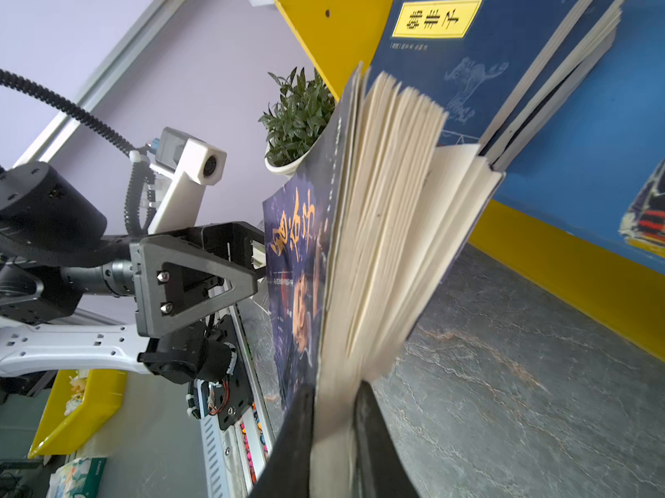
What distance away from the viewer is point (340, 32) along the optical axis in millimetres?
290

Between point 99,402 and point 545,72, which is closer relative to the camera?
point 545,72

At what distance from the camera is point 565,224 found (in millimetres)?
193

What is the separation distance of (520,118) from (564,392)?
23.1cm

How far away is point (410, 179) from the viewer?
9.0cm

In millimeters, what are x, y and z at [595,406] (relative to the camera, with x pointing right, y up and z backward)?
(225, -126, -245)

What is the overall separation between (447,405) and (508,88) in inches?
11.22

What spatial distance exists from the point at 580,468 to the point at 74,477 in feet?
2.670

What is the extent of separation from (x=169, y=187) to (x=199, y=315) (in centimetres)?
10.7

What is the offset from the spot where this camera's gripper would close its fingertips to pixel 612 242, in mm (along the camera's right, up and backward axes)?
(174, 51, -77)

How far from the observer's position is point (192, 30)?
1.639 ft

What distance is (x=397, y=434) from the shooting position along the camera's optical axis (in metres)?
0.319

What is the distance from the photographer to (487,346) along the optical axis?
30.8 cm

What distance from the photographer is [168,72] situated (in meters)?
0.514

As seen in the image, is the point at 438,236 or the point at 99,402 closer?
the point at 438,236

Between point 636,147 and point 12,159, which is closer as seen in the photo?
point 636,147

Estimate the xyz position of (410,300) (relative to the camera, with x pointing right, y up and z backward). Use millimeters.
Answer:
(26, -16, -94)

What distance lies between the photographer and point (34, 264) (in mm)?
247

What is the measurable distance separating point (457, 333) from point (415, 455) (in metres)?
0.129

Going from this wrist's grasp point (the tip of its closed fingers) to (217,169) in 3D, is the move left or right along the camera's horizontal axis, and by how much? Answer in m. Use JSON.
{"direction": "left", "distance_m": 0.106}

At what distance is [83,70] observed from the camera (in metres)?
0.464

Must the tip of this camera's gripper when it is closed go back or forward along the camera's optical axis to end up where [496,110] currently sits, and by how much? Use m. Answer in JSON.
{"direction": "forward", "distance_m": 0.099}

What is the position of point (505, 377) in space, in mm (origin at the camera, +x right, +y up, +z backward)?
(174, -122, -288)

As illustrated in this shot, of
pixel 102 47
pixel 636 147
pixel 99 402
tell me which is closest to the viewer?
pixel 636 147

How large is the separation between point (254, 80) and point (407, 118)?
609 mm

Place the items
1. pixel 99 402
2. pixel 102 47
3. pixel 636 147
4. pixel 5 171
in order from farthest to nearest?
pixel 99 402 > pixel 102 47 > pixel 5 171 > pixel 636 147

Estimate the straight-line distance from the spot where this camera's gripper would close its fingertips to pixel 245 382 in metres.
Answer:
0.442
